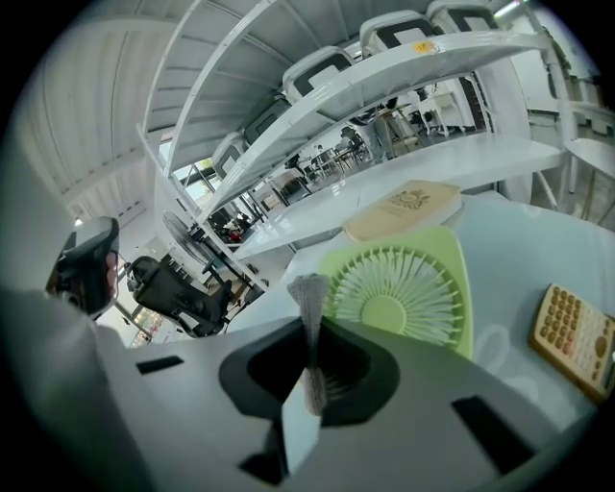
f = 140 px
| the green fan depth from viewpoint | 9 centimetres |
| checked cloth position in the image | no checked cloth visible |
